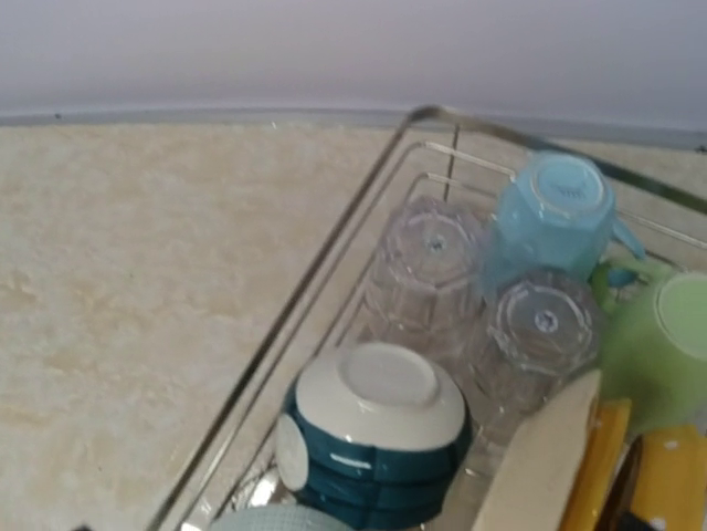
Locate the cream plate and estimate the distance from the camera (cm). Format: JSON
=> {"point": [541, 465], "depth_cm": 18.8}
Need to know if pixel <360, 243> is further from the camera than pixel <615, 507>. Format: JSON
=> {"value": true}
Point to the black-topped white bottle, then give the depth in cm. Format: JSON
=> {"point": null, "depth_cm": null}
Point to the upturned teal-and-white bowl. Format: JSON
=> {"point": [376, 426]}
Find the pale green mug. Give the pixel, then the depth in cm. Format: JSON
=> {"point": [663, 337], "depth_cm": 28.1}
